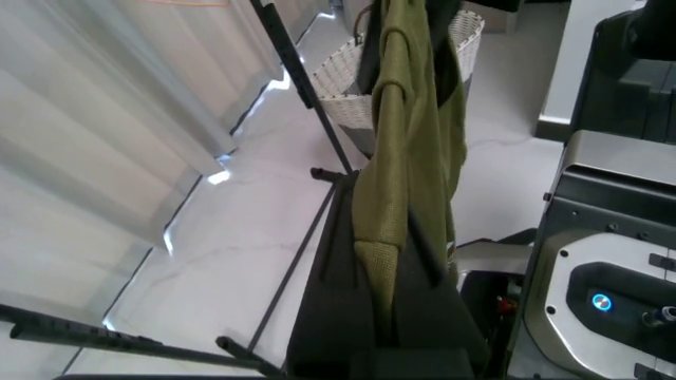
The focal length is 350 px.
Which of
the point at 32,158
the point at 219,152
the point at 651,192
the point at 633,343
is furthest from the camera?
the point at 219,152

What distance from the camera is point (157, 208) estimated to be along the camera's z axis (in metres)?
1.49

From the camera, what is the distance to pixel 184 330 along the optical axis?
4.105ft

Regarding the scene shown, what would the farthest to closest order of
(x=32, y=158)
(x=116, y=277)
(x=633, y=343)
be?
(x=116, y=277), (x=32, y=158), (x=633, y=343)

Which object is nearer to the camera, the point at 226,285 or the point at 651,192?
the point at 651,192

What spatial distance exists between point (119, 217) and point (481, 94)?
149.2 cm

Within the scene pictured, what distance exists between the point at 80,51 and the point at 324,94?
0.79 m

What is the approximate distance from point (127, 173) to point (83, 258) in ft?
1.15

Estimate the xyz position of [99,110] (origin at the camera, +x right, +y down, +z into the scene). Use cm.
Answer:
(-82.1, -28.4, 118.7)

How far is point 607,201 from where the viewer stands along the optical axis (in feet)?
1.17

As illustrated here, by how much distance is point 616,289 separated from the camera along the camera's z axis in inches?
12.53

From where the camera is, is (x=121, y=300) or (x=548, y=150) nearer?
(x=548, y=150)

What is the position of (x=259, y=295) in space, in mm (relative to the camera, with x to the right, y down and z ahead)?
(-273, 370, 1231)

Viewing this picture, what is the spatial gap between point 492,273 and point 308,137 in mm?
1006

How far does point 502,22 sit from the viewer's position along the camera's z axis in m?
1.50

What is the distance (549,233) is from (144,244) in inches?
60.11

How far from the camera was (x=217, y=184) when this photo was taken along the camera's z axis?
1.59 metres

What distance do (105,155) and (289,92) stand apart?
89.1cm

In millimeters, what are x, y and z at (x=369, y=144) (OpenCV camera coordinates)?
(110, -156, 1131)

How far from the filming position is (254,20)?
1626 millimetres

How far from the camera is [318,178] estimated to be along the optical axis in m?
1.41

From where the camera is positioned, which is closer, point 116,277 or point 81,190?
point 81,190

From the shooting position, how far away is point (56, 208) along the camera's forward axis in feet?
3.75
